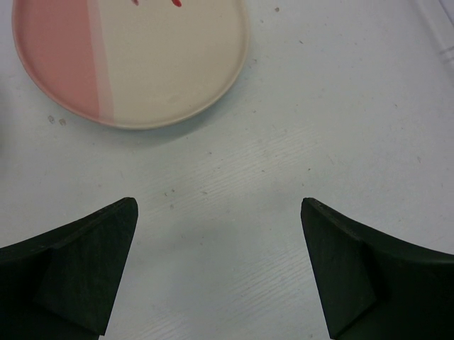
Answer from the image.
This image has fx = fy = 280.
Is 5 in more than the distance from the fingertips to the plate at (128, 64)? No.
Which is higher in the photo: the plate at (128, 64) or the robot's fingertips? The plate at (128, 64).
